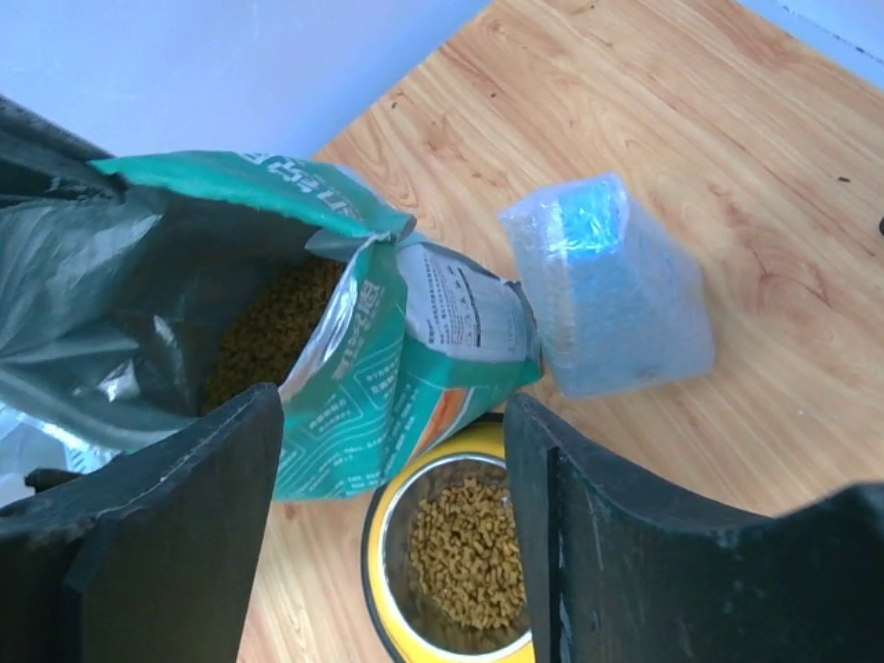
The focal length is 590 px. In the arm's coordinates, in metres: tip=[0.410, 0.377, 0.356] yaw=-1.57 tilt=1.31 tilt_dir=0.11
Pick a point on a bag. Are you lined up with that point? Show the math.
Bag: pixel (141, 286)
Spot straight below the gripper: (595, 519)
Error right in the picture ≈ -0.141 m
Error up in the picture ≈ 0.079 m
Picture right, in the arm's axes = (cos(yaw), sin(yaw)) = (cos(-1.57), sin(-1.57)) = (0.001, -1.000)
Picture up, in the arm's axes = (-sin(yaw), cos(yaw)) = (1.000, 0.001)
Move = error right × picture right + error up × picture up = -0.141 × (0.001, -1.000) + 0.079 × (1.000, 0.001) = (0.079, 0.141) m
Goal = tip + move = (0.410, 0.377) + (0.079, 0.141) = (0.489, 0.518) m
Distance to move = √(0.079² + 0.141²) = 0.162 m
Lined up (within 0.02 m)? 0.162 ≥ 0.02, so no
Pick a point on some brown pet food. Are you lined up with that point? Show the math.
Brown pet food: pixel (466, 562)
Spot straight below the gripper: (595, 519)
Error right in the picture ≈ -0.093 m
Error up in the picture ≈ -0.028 m
Picture right, in the arm's axes = (cos(yaw), sin(yaw)) = (cos(-1.57), sin(-1.57)) = (0.001, -1.000)
Picture up, in the arm's axes = (-sin(yaw), cos(yaw)) = (1.000, 0.001)
Move = error right × picture right + error up × picture up = -0.093 × (0.001, -1.000) + (-0.028) × (1.000, 0.001) = (-0.028, 0.093) m
Goal = tip + move = (0.410, 0.377) + (-0.028, 0.093) = (0.382, 0.470) m
Distance to move = √((-0.028)² + 0.093²) = 0.097 m
Lined up (within 0.02 m)? 0.097 ≥ 0.02, so no
